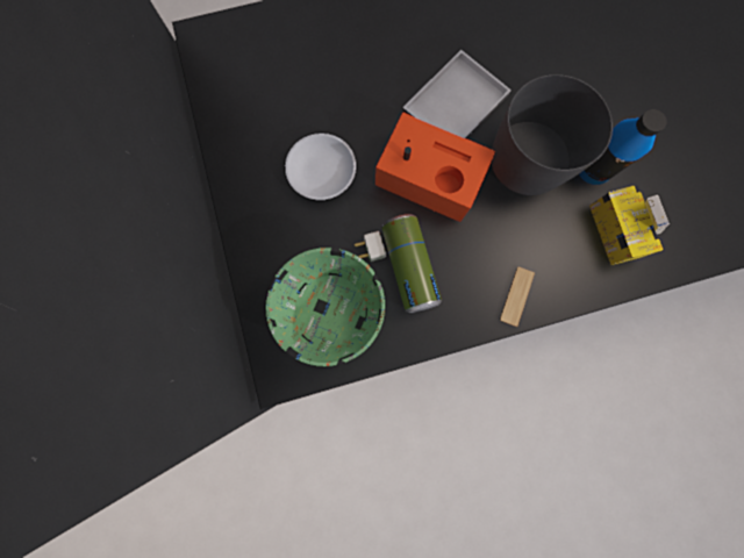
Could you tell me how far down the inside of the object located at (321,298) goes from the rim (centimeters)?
6.6 cm
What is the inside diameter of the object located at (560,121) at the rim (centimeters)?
13.6 cm
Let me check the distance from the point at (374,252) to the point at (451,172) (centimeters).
16.2 cm
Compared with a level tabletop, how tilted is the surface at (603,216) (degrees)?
90 degrees
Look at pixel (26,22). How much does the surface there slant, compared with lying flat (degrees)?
90 degrees
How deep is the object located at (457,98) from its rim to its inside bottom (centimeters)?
1.3 cm
